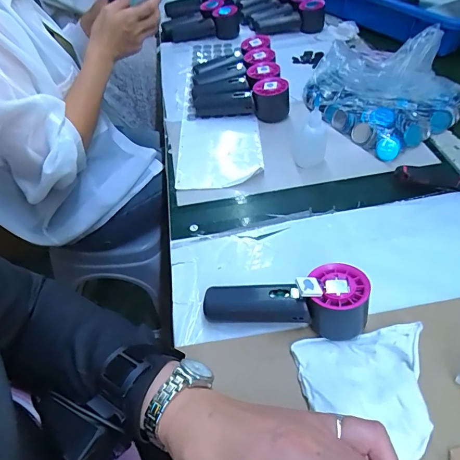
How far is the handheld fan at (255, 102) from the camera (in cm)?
62.6
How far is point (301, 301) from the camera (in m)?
0.339
